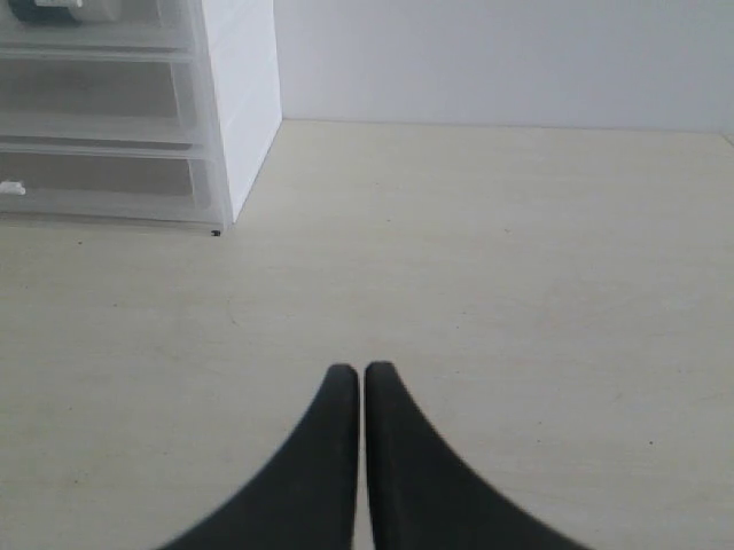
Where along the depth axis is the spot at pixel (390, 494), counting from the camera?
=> about 2.8 inches
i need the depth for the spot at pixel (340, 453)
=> about 3.2 inches
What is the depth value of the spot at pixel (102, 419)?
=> about 12.8 inches
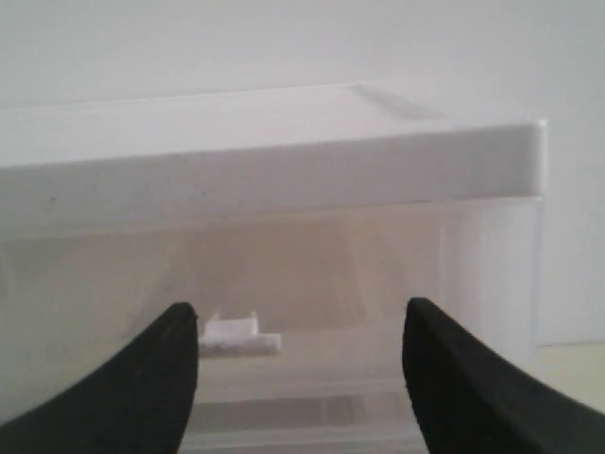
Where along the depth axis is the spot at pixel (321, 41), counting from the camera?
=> about 13.7 inches
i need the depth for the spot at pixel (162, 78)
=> about 14.1 inches
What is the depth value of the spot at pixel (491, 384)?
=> about 3.1 inches
